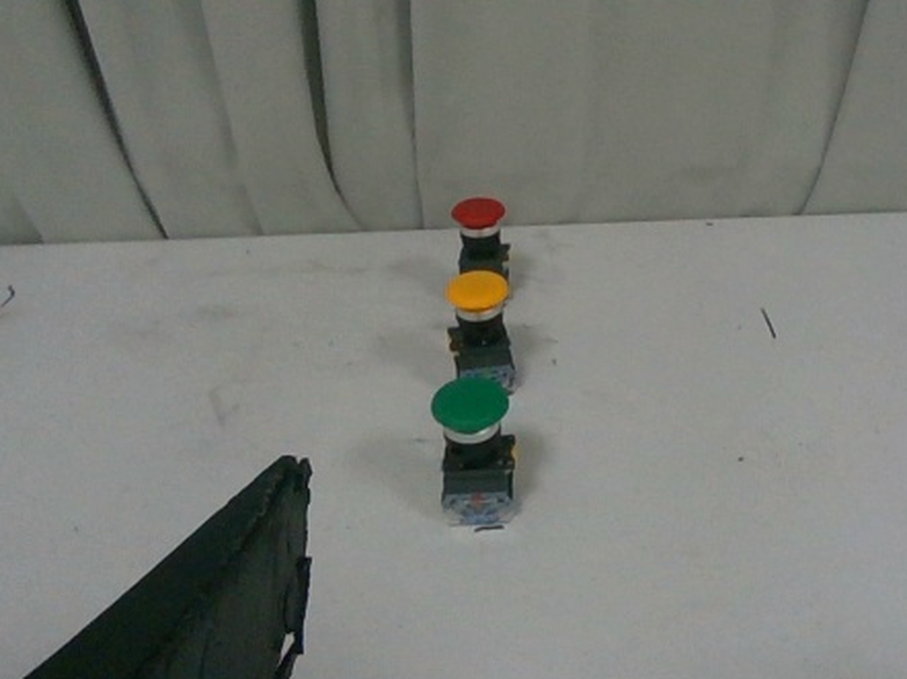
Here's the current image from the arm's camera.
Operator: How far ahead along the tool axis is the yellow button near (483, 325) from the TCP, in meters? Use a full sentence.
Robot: The remaining forward travel before the fingers are even with the yellow button near (483, 325) is 0.339 meters.
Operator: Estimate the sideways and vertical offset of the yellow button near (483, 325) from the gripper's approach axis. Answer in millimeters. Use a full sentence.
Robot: It's 45 millimeters left and 204 millimeters down in the gripper's frame.
